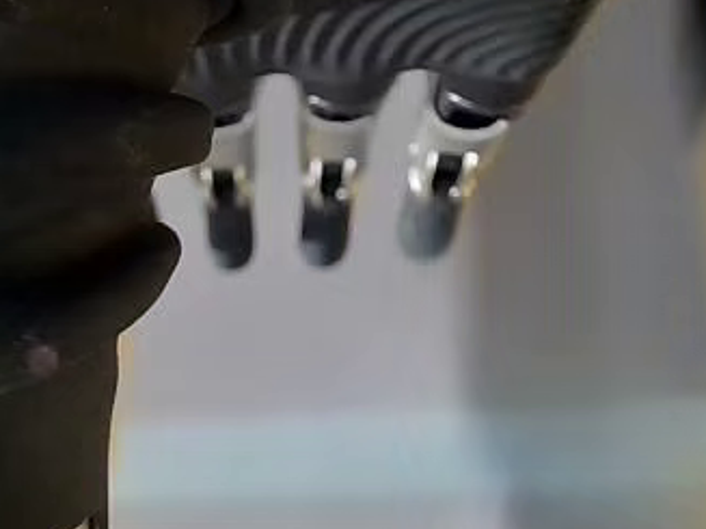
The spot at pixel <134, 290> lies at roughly 63 millimetres from the camera.
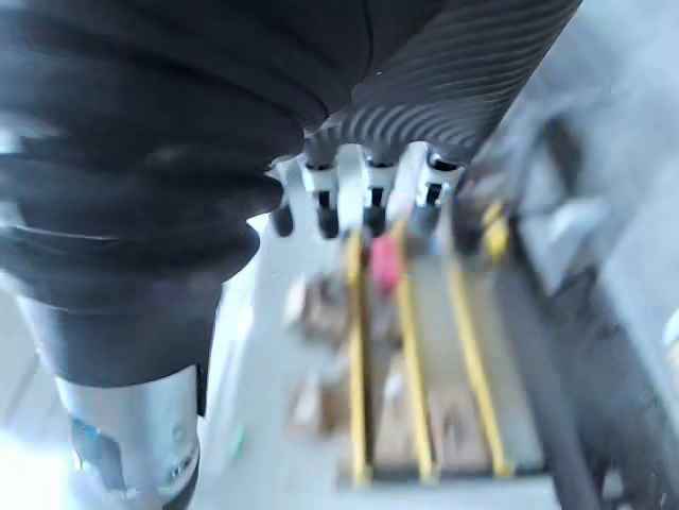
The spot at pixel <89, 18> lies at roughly 33 millimetres from the camera.
